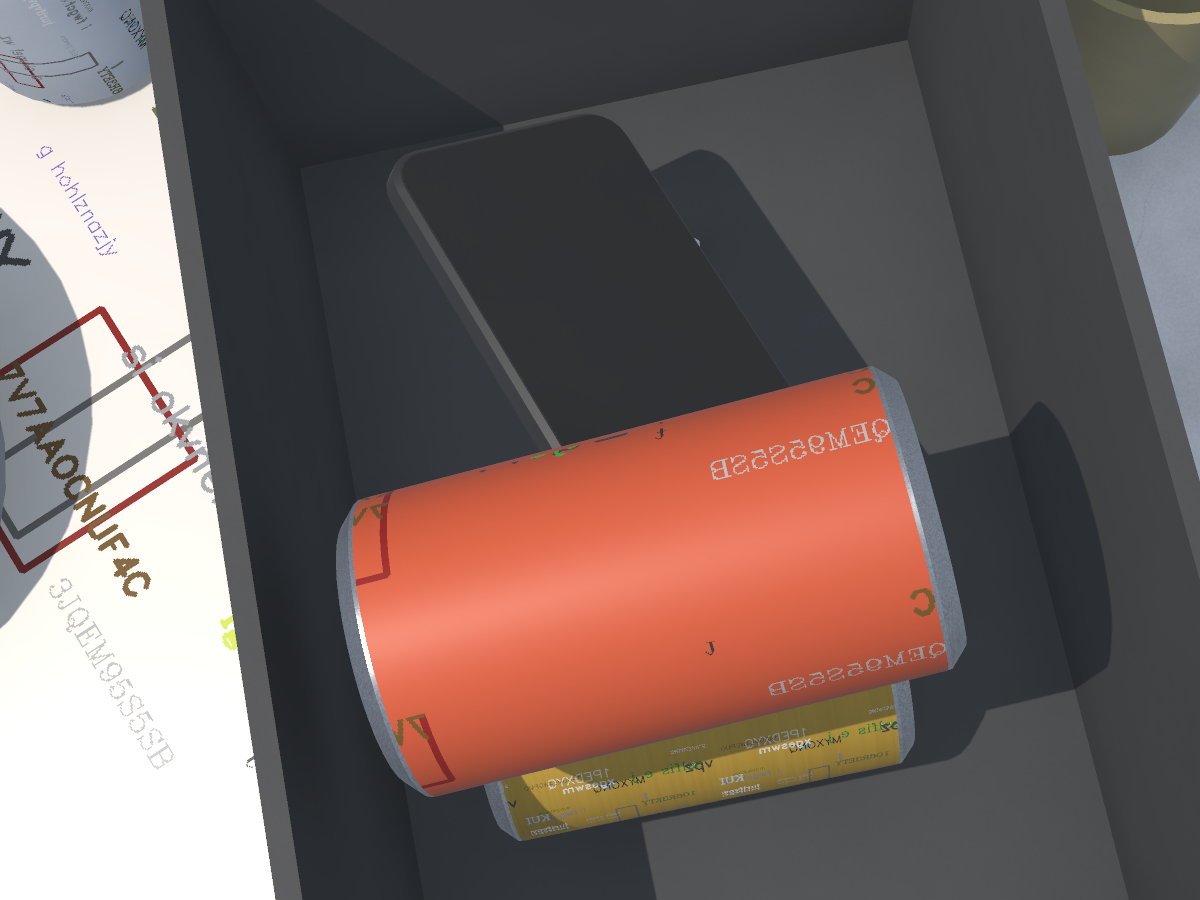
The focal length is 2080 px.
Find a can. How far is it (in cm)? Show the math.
Position in the image: (648, 584)
Edges: (350, 657), (937, 511)
Size in the image = √((937 - 350)² + (657 - 511)²) = 605 px
True size ≈ 12.1 cm
Distance = focal length · true size / size in the image = 2080 · 12.1 / 605 = 41.6 cm
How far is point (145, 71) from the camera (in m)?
0.643
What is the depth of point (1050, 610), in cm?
58.7
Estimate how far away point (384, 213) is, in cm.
63.2
